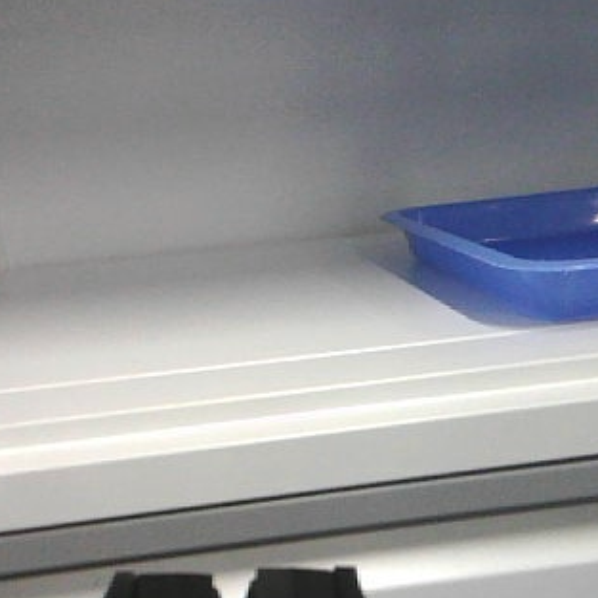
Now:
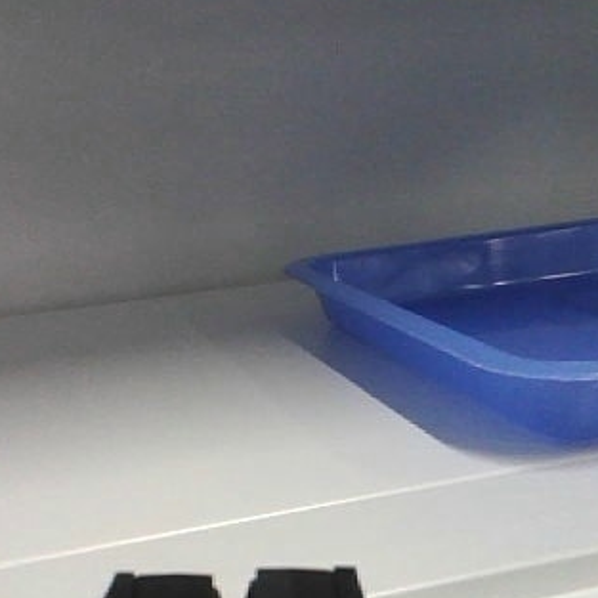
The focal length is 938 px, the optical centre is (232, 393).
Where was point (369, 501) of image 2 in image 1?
[415, 346]
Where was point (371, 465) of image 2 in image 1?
[422, 330]
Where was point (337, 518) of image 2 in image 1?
[392, 353]
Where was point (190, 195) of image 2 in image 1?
[316, 163]
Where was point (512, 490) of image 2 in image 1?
[509, 341]
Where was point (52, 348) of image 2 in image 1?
[207, 273]
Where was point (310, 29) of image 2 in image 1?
[418, 30]
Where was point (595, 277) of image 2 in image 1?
out of view
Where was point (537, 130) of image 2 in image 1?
out of view
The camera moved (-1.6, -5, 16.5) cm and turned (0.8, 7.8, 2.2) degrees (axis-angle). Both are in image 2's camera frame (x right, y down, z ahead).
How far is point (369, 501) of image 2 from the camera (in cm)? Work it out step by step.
In image 1: (415, 346)
Lens distortion: small
Without the rotation = (415, 346) rotated by (-0.8, -7.8, -2.2) degrees = (283, 355)
Shift in y = 355 - 501 = -146 px
Pixels from centre = 355 - 393 = -38 px
Depth = (focal length · move down - pixels from centre · move ahead) / shift = (938 · (-5) - (-38) · 16.5) / (-146) = (-4690 - (-627)) / (-146) = -4063 / (-146) = 27.8 cm
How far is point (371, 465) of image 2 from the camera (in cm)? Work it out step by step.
In image 1: (422, 330)
Lens distortion: small
Without the rotation = (422, 330) rotated by (-0.8, -7.8, -2.2) degrees = (290, 339)
Shift in y = 339 - 465 = -126 px
Pixels from centre = 339 - 393 = -54 px
Depth = (focal length · move down - pixels from centre · move ahead) / shift = (938 · (-5) - (-54) · 16.5) / (-126) = (-4690 - (-891)) / (-126) = -3799 / (-126) = 30.2 cm
